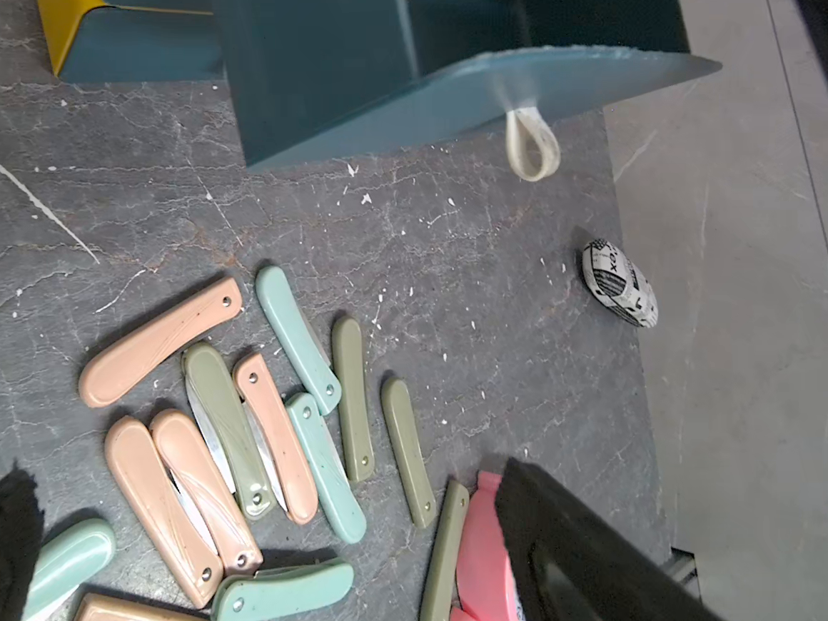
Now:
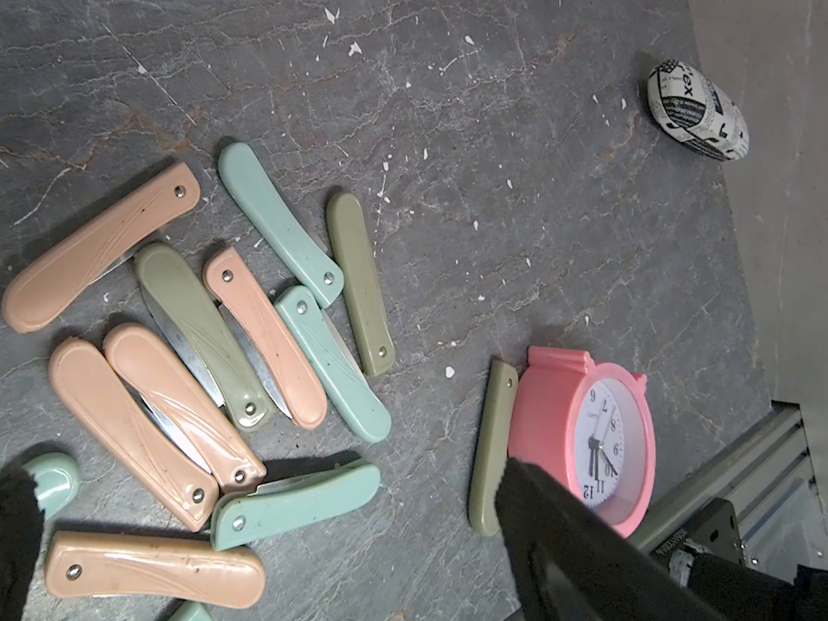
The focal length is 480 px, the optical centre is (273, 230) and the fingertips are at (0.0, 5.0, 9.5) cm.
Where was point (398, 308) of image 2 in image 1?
[378, 422]
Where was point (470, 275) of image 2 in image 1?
[437, 401]
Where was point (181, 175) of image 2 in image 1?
[229, 288]
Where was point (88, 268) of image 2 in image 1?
[150, 357]
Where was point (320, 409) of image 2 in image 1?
[311, 506]
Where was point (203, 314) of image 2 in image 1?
[230, 408]
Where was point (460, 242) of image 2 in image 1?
[431, 370]
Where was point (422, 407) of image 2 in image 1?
[390, 516]
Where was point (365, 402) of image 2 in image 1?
[347, 505]
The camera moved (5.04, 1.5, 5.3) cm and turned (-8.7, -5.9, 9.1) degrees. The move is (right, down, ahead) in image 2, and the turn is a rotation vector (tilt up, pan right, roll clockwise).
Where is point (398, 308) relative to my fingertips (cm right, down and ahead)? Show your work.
In image 1: (378, 422)
Lens distortion: small
With the camera's turn undone = (378, 422) rotated by (8.7, 5.9, -9.1) degrees = (448, 324)
Parallax in x = 448 - 398 = 50 px
Pixels from centre = 448 - 273 = 175 px
Depth = (focal length · move right - pixels from centre · move ahead) / parallax = (480 · 5.04 - 175 · 5.3) / 50 = (2419.2 - 927.5) / 50 = 1491.7 / 50 = 29.8 cm
Right of the camera ≈ 7.8 cm
Down from the camera ≈ 4.5 cm
Offset = (right, down, depth) - fingertips = (7.8, 4.5, 29.8) - (0.0, 5.0, 9.5) = (7.8, -0.5, 20.3) cm
If I closed now, would that point be between the fingertips? no
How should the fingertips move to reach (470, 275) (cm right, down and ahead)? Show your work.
In image 1: (437, 401)
Lens distortion: small
With the camera's turn undone = (437, 401) rotated by (8.7, 5.9, -9.1) degrees = (507, 297)
Parallax in x = 507 - 470 = 37 px
Pixels from centre = 507 - 273 = 234 px
Depth = (focal length · move right - pixels from centre · move ahead) / parallax = (480 · 5.04 - 234 · 5.3) / 37 = (2419.2 - 1240.2) / 37 = 1179 / 37 = 31.9 cm
Right of the camera ≈ 13.1 cm
Down from the camera ≈ 2.8 cm
Offset = (right, down, depth) - fingertips = (13.1, 2.8, 31.9) - (0.0, 5.0, 9.5) = (13.1, -2.2, 22.4) cm
If I closed now, would that point be between the fingertips? no
